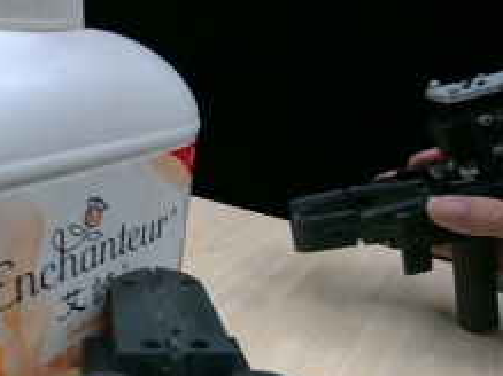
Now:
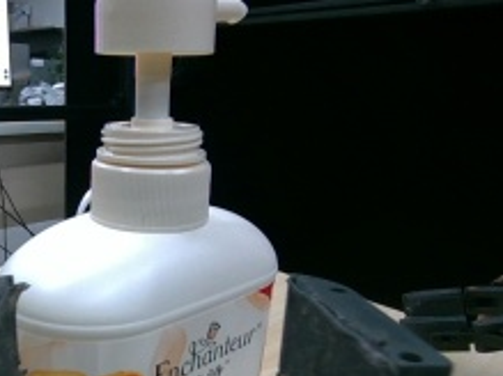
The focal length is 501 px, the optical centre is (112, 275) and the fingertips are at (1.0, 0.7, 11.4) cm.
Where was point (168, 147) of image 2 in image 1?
out of view
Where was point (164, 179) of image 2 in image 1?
out of view
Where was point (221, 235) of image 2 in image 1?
[103, 49]
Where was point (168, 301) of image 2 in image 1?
out of view
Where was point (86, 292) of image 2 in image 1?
out of view
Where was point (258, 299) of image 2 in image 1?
[169, 167]
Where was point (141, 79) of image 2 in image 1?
out of view
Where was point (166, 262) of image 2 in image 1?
[1, 77]
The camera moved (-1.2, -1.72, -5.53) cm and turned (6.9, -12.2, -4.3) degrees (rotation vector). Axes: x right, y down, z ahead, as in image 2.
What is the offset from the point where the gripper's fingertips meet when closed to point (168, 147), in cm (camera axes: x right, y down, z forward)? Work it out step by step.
Match in image 1: out of view, so can't triangulate
Depth ≈ 13.4 cm
Right of the camera = (x - centre x) * depth / focal length = (168 - 112) * 13.4 / 501 = 1.5 cm
Down from the camera = (y - centre y) * depth / focal length = (147 - 275) * 13.4 / 501 = -3.4 cm
Offset = (right, down, depth) - fingertips = (1.5, -3.4, 13.4) - (1.0, 0.7, 11.4) = (0.5, -4.1, 2.0) cm
Between the fingers? no
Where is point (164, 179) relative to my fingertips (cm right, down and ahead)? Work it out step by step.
Match in image 1: out of view, so can't triangulate
Depth ≈ 13.4 cm
Right of the camera = (x - centre x) * depth / focal length = (164 - 112) * 13.4 / 501 = 1.4 cm
Down from the camera = (y - centre y) * depth / focal length = (179 - 275) * 13.4 / 501 = -2.6 cm
Offset = (right, down, depth) - fingertips = (1.4, -2.6, 13.4) - (1.0, 0.7, 11.4) = (0.4, -3.3, 2.0) cm
Between the fingers? no
